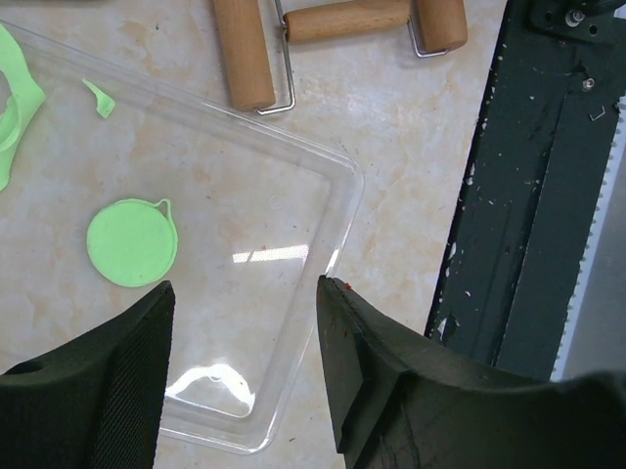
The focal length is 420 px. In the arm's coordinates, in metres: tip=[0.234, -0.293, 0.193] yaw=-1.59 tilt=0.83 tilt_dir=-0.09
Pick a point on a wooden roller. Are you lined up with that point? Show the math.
Wooden roller: pixel (245, 54)
Spot straight below the gripper: (233, 250)
Offset right in the picture: about 0.007 m
Offset up in the picture: about 0.138 m
Picture right, in the arm's axes = (cos(yaw), sin(yaw)) = (cos(-1.59), sin(-1.59)) = (-0.019, -1.000)
Picture up, in the arm's axes = (-sin(yaw), cos(yaw)) = (1.000, -0.019)
Move = offset right * picture right + offset up * picture up = 0.007 * (-0.019, -1.000) + 0.138 * (1.000, -0.019) = (0.138, -0.010) m
Goal = tip + move = (0.234, -0.293) + (0.138, -0.010) = (0.372, -0.303) m
Length of the move = sqrt(0.138^2 + (-0.010)^2) = 0.138 m
Lined up (within 0.02 m)? 0.138 >= 0.02, so no
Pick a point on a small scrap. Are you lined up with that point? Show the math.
Small scrap: pixel (100, 99)
Spot straight below the gripper: (233, 250)
Offset right in the picture: about -0.096 m
Offset up in the picture: about 0.110 m
Picture right, in the arm's axes = (cos(yaw), sin(yaw)) = (cos(-1.59), sin(-1.59)) = (-0.019, -1.000)
Picture up, in the arm's axes = (-sin(yaw), cos(yaw)) = (1.000, -0.019)
Move = offset right * picture right + offset up * picture up = -0.096 * (-0.019, -1.000) + 0.110 * (1.000, -0.019) = (0.112, 0.094) m
Goal = tip + move = (0.234, -0.293) + (0.112, 0.094) = (0.346, -0.199) m
Length of the move = sqrt(0.112^2 + 0.094^2) = 0.146 m
Lined up (within 0.02 m)? 0.146 >= 0.02, so no
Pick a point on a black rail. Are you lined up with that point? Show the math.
Black rail: pixel (534, 195)
Spot straight below the gripper: (233, 250)
Offset right in the picture: about 0.251 m
Offset up in the picture: about 0.045 m
Picture right, in the arm's axes = (cos(yaw), sin(yaw)) = (cos(-1.59), sin(-1.59)) = (-0.019, -1.000)
Picture up, in the arm's axes = (-sin(yaw), cos(yaw)) = (1.000, -0.019)
Move = offset right * picture right + offset up * picture up = 0.251 * (-0.019, -1.000) + 0.045 * (1.000, -0.019) = (0.040, -0.252) m
Goal = tip + move = (0.234, -0.293) + (0.040, -0.252) = (0.274, -0.545) m
Length of the move = sqrt(0.040^2 + (-0.252)^2) = 0.255 m
Lined up (within 0.02 m)? 0.255 >= 0.02, so no
